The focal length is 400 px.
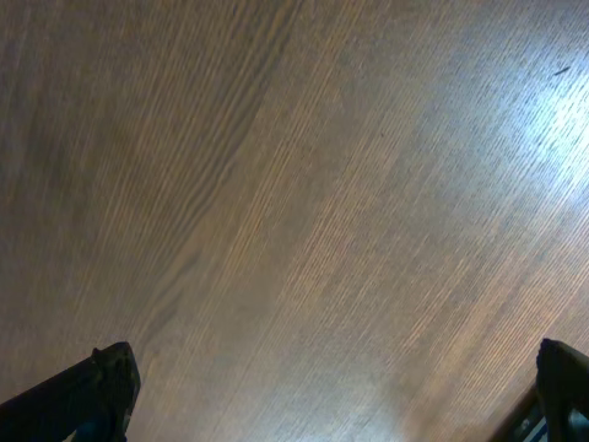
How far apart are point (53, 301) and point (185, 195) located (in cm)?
14.4

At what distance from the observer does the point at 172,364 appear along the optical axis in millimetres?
345

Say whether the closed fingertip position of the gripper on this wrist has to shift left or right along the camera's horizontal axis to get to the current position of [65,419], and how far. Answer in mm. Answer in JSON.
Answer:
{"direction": "left", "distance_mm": 50}

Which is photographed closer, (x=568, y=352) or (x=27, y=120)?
(x=568, y=352)

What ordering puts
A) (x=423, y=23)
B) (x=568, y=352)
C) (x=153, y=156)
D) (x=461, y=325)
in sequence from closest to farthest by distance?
1. (x=568, y=352)
2. (x=423, y=23)
3. (x=153, y=156)
4. (x=461, y=325)

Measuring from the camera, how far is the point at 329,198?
0.937ft

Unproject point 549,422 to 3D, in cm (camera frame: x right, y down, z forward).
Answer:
(5.4, 4.3, 7.9)

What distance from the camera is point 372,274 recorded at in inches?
11.97

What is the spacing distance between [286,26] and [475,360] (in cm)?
29.8

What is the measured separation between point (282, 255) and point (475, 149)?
6.24 inches

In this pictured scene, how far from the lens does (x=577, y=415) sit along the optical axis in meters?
0.070

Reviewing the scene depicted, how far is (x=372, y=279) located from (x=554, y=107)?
0.175 m

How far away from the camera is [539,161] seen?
0.266 m

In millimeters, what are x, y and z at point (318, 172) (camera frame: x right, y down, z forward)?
(18, -34, 280)

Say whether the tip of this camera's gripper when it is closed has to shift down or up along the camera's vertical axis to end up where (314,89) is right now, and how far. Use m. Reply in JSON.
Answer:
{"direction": "up", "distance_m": 0.121}

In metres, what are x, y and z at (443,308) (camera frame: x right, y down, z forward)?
(0.120, 0.071, 0.311)

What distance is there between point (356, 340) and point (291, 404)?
0.286ft

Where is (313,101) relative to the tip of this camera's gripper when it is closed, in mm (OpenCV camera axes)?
(5, -114, 169)

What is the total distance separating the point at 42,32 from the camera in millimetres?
261

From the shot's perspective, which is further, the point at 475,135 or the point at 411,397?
the point at 411,397

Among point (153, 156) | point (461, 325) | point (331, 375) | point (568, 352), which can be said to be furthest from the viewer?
point (331, 375)

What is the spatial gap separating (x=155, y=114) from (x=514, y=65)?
0.785ft

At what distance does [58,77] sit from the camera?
0.885ft

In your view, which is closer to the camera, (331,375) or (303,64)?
(303,64)

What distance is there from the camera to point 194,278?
31.5 cm

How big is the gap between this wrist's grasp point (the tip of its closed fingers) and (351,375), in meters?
0.266

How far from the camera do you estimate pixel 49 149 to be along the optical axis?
0.287 meters
